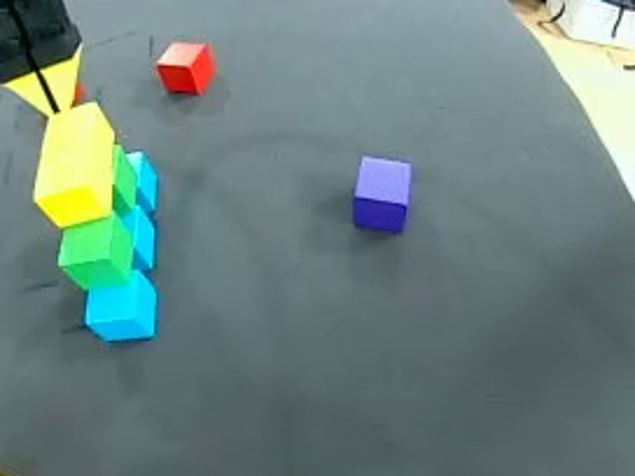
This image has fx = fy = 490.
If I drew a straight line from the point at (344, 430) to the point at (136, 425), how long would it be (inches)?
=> 4.5 in
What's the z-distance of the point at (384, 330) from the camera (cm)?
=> 26.4 cm
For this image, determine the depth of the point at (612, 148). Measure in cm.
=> 132.6 cm
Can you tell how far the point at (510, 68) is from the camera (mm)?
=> 378 mm
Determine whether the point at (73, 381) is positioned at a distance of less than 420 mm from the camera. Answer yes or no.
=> yes
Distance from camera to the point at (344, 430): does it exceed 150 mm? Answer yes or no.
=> yes
